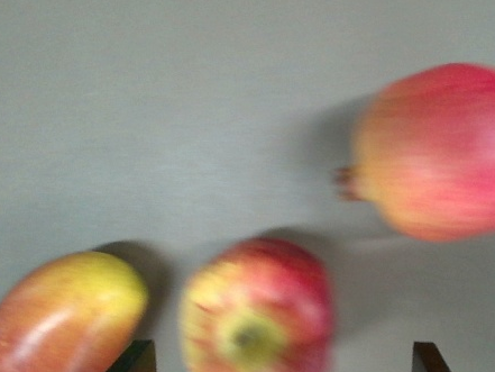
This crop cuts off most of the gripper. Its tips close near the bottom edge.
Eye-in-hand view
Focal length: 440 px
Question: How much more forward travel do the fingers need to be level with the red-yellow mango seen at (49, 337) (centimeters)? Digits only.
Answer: 2.9

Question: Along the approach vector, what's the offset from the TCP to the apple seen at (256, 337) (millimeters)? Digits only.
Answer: 9

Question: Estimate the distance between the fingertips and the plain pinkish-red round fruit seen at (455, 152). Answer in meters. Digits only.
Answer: 0.100

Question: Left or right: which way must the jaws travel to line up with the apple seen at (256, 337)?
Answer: left

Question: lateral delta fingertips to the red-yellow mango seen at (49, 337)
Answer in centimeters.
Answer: left by 10.7

